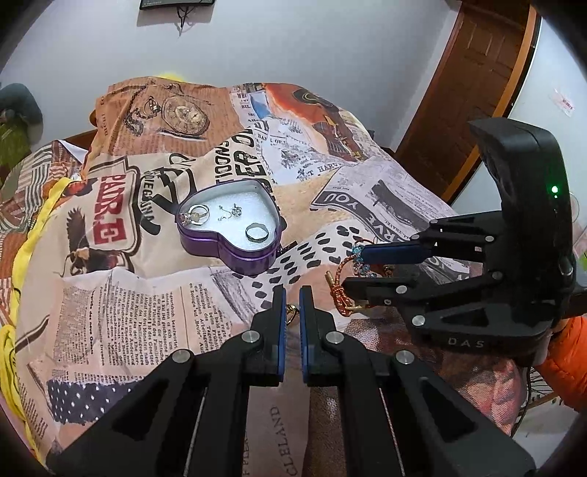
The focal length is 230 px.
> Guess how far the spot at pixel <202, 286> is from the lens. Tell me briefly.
Maybe 6.9 in.
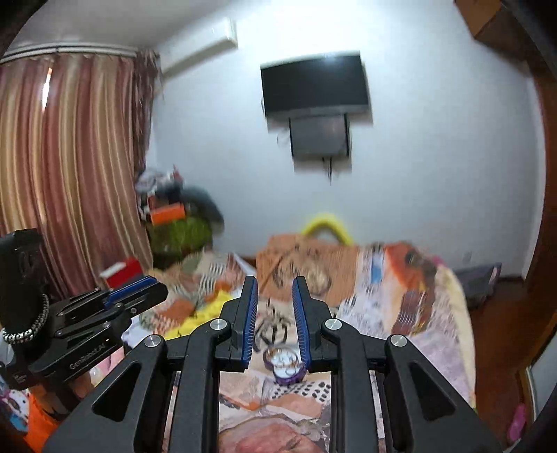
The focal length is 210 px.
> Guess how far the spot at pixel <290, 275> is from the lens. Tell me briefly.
Maybe 29.3 in.
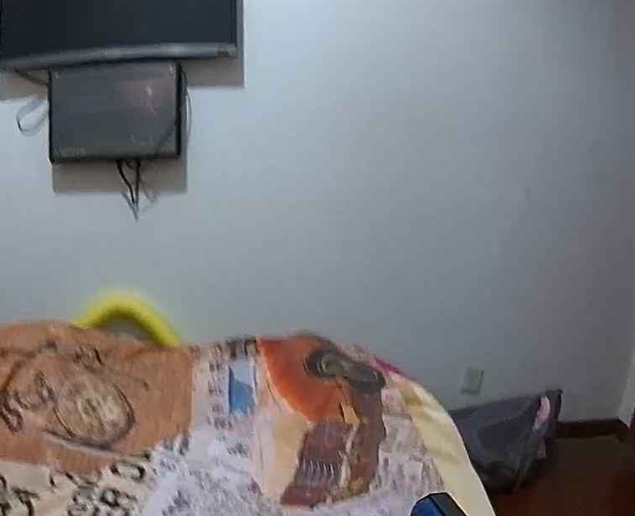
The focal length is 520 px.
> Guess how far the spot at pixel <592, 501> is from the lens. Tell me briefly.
Maybe 60.9 in.
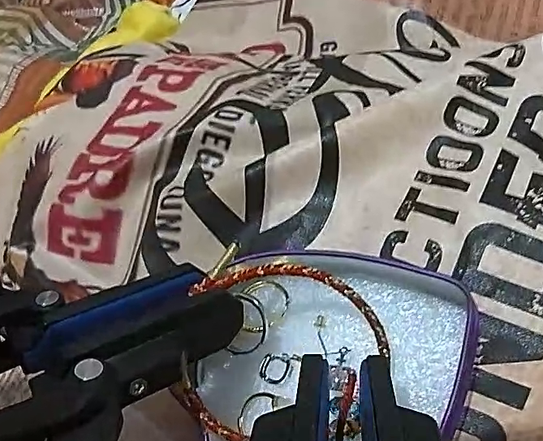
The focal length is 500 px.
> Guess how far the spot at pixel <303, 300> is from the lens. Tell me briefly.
Maybe 6.4 in.
